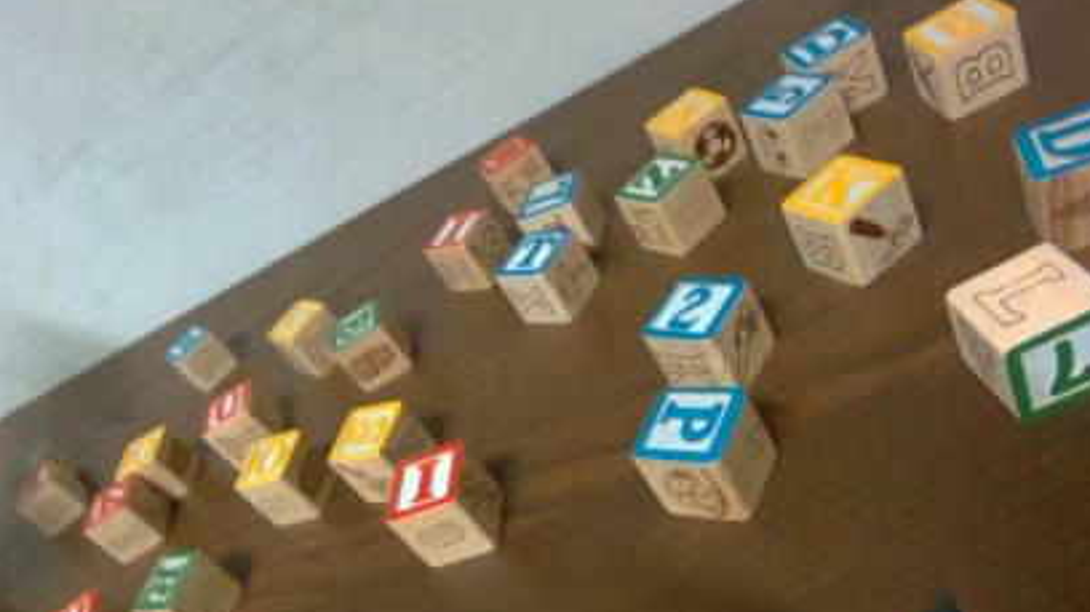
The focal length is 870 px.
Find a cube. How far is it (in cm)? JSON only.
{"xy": [853, 223], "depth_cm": 29.2}
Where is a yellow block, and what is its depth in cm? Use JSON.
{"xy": [979, 14], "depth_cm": 32.4}
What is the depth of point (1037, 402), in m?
0.234
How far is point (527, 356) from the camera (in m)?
0.393
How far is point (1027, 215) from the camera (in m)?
0.289
